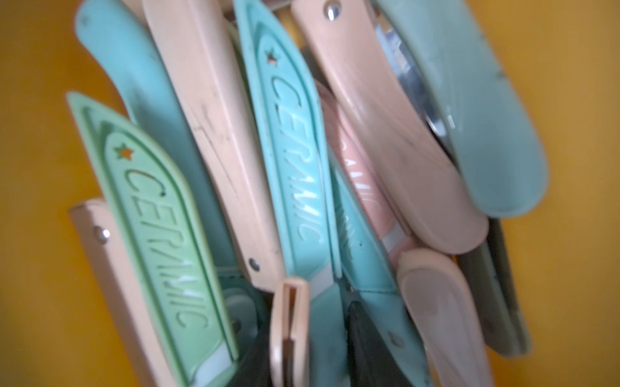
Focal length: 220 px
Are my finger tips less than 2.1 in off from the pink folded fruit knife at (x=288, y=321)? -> Yes
